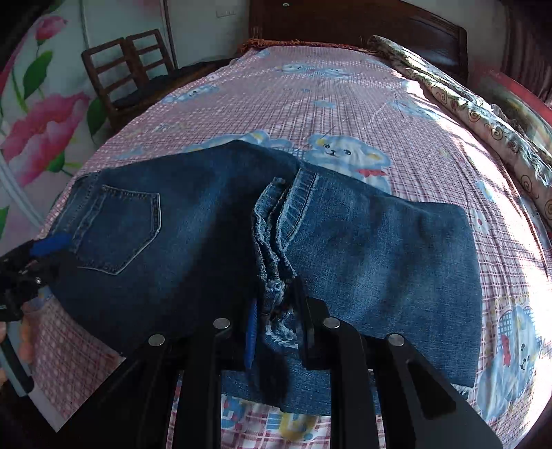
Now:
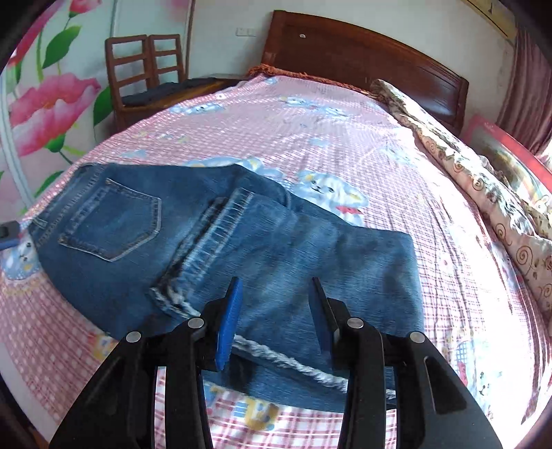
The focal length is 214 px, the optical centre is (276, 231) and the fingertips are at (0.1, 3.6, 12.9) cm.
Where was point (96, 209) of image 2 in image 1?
[96, 221]
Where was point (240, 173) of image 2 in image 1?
[242, 147]
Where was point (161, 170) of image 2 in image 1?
[157, 163]
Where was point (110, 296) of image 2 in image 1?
[120, 313]
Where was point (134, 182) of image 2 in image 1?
[130, 183]
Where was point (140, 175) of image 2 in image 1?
[135, 173]
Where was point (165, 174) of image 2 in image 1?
[161, 166]
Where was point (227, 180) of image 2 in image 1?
[228, 158]
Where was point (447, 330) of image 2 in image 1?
[490, 301]
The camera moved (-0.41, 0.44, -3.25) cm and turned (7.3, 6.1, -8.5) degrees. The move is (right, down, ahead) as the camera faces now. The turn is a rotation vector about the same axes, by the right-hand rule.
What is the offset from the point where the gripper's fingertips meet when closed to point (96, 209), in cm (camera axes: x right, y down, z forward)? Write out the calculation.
Match in image 1: (96, 221)
Lens distortion: large, but it has little effect on this depth
Corrected for the turn = (96, 221) rotated by (-7.3, -6.1, 8.5) degrees = (56, 218)
Disparity in x = 56 - 96 = -40 px
Pixels from centre = 56 - 276 = -220 px
Depth = (focal length * move right - pixels from centre * move ahead) / disparity = (214 * (-0.41) - (-220) * (-3.25)) / (-40) = (-87.74 - 715) / (-40) = -802.74 / (-40) = 20.1 cm
Right of the camera: about -23.2 cm
Down from the camera: about -2.8 cm
From the fingertips = (right, down, depth) - fingertips = (-23.2, -2.8, 20.1) - (0.1, 3.6, 12.9) = (-23.3, -6.4, 7.2) cm
Is that point where the fingertips would close? no
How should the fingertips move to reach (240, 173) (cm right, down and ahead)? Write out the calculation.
Match in image 1: (242, 147)
Lens distortion: small
Corrected for the turn = (242, 147) rotated by (-7.3, -6.1, 8.5) degrees = (231, 170)
Disparity in x = 231 - 240 = -9 px, too small to triangulate
Depth by eye: about 26.2 cm
Right of the camera: about -4.5 cm
Down from the camera: about -7.4 cm
From the fingertips = (right, down, depth) - fingertips = (-4.5, -7.4, 26.2) - (0.1, 3.6, 12.9) = (-4.6, -11.0, 13.3) cm
Is that point where the fingertips would close? no
